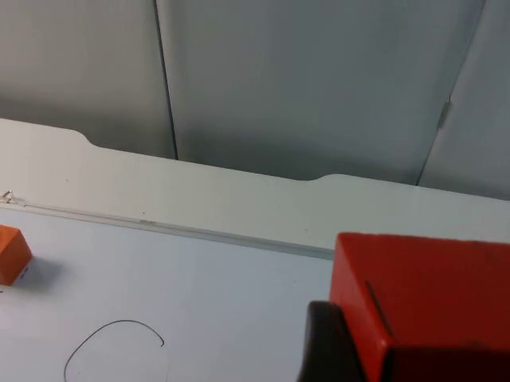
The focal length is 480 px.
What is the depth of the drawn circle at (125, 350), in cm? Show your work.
Physical size ≈ 9.7 cm
Endpoints: (75, 350), (166, 350)
Size in the image = 166 - 75 = 91 px
Depth = focal length · physical size / size in the image = 480 · 9.7 / 91 = 51.2 cm
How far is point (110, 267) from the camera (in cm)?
60.3
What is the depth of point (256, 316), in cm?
56.1
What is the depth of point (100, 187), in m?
0.715
